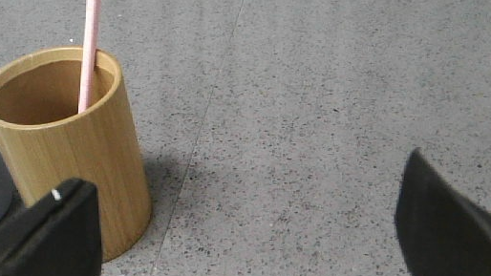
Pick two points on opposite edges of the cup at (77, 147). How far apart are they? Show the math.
Real size ≈ 14.9 cm
Edge pixels: (33, 52), (125, 249)
Apparent size = √((125 - 33)² + (249 - 52)²) = 217 px
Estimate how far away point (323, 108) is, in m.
0.450
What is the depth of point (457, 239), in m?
0.087
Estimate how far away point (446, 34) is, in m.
0.543
